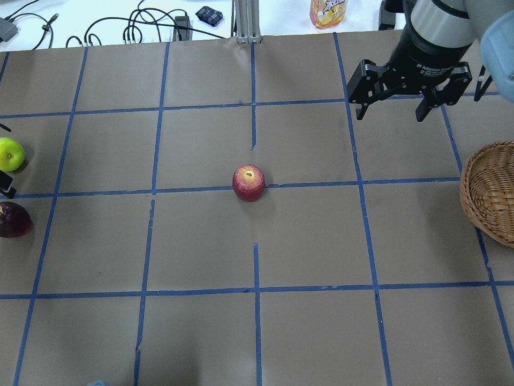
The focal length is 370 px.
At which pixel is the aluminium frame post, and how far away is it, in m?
(245, 25), 1.008 m
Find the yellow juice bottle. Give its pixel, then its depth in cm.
(324, 14), 113.6 cm
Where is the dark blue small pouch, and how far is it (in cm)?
(210, 16), 120.3 cm
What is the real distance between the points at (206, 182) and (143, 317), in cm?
33.0
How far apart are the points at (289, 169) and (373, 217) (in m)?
0.221
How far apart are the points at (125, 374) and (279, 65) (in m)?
0.836
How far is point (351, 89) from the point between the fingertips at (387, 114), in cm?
10.2
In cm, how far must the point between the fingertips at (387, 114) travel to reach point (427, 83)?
12.5
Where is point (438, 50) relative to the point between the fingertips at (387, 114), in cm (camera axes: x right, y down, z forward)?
-0.8, -3.4, -16.7
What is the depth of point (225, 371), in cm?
72.4
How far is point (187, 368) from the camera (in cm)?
73.1
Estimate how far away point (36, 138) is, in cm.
98.1
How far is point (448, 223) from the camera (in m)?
0.828
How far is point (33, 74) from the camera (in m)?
1.069
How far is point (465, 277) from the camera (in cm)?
77.3
